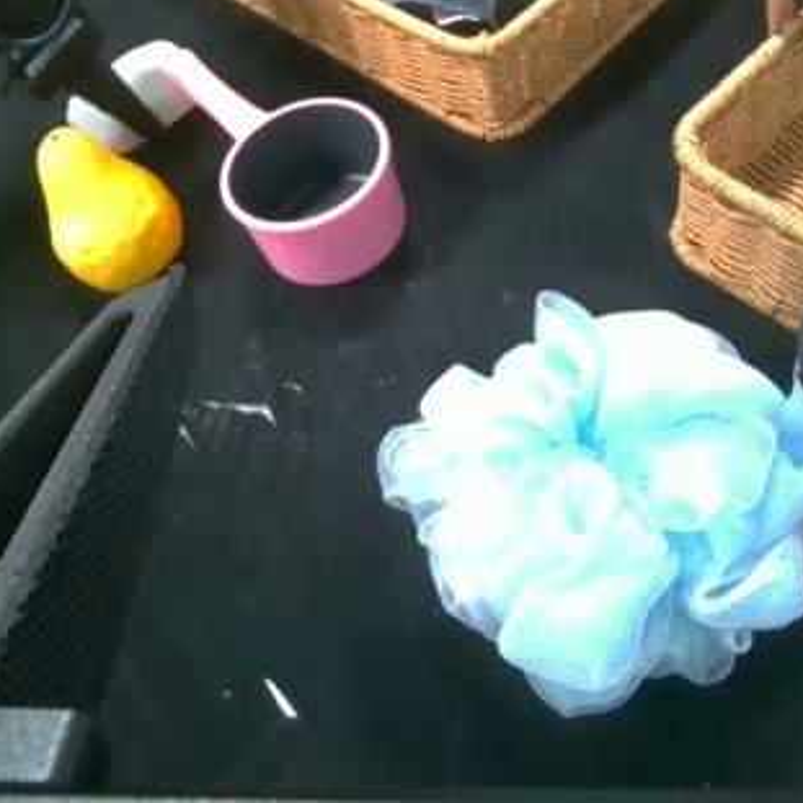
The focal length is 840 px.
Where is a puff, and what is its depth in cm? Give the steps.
Position in the image: (610, 494)
Edge pixels: (466, 622), (767, 379)
Size in the image = sqrt((767 - 466)^2 + (622 - 379)^2) = 387 px
Actual size: about 12.8 cm
Distance from the camera = focal length * actual size / size in the image = 840 * 12.8 / 387 = 27.8 cm
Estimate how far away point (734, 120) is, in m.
0.38
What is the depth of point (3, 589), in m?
0.08
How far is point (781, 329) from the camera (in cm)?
37.7
